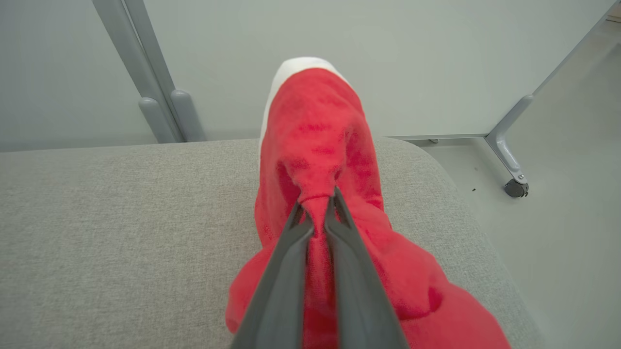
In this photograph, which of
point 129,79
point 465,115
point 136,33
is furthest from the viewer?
point 465,115

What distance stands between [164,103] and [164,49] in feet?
0.382

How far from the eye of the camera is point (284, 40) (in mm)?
435

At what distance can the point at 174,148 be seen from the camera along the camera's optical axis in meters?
0.272

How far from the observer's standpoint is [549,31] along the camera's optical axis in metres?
0.484

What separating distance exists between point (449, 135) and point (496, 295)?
62.4cm

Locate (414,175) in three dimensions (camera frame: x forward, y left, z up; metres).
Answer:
(0.303, -0.131, -0.003)

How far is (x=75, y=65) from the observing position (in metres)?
0.397

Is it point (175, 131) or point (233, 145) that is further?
point (175, 131)

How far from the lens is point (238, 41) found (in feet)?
1.392

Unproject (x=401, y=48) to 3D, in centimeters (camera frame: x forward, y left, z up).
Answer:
(48.0, -18.4, 25.4)

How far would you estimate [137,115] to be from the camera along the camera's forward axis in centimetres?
49.9

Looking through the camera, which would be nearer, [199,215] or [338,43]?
[199,215]

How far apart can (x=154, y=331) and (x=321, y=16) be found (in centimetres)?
47.4

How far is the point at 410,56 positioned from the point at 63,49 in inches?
24.98

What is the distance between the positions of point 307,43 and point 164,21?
24.2cm

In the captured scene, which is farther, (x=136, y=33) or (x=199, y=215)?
(x=136, y=33)

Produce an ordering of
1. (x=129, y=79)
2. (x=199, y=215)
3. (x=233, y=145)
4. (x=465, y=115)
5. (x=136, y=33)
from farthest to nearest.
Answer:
(x=465, y=115)
(x=129, y=79)
(x=136, y=33)
(x=233, y=145)
(x=199, y=215)

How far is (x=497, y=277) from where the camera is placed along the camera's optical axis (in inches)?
9.20

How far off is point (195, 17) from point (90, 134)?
365 mm

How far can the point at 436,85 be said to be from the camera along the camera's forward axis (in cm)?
56.9

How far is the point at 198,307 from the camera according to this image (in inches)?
6.85

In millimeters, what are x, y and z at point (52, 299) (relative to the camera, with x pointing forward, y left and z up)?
(161, 187, -91)
